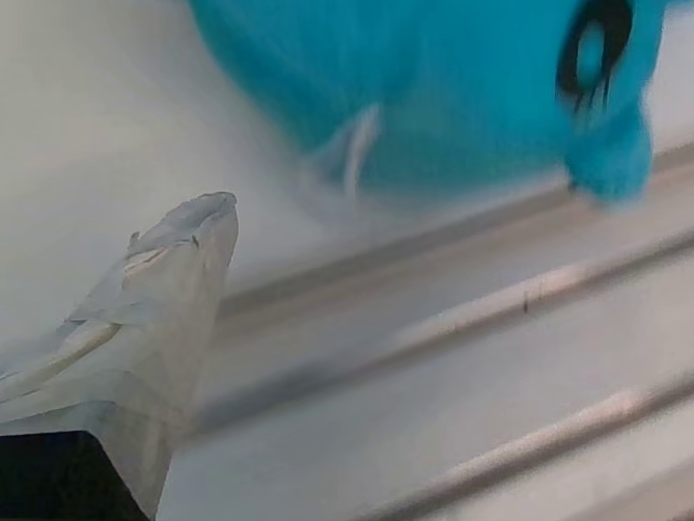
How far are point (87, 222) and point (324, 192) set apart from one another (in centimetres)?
7.1

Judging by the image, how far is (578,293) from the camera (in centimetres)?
20.9

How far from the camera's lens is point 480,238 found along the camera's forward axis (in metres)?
0.220

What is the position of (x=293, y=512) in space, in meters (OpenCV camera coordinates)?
(-0.014, 0.068, 0.187)

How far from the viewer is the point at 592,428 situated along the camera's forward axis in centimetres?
19.5

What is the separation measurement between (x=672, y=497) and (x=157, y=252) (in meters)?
0.165

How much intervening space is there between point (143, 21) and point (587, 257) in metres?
0.166

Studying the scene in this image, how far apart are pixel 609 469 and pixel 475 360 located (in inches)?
1.98

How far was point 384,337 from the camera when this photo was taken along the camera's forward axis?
20.5 centimetres

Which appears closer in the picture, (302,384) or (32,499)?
(32,499)

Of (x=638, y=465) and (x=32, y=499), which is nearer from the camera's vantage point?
(x=32, y=499)

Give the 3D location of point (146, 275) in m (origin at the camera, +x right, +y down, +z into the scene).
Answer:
(-0.031, 0.002, 0.109)

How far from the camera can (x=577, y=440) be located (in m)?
0.193

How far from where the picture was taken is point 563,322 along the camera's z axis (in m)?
0.206

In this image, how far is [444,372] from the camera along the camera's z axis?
0.659ft

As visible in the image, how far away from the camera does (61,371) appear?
0.298 ft

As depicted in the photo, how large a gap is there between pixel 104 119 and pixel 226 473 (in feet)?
0.380

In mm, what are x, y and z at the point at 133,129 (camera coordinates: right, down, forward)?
(-67, -42, 221)

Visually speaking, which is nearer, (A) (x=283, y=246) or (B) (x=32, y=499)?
(B) (x=32, y=499)

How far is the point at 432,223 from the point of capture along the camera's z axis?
0.718 ft

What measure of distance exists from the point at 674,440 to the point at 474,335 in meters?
0.068
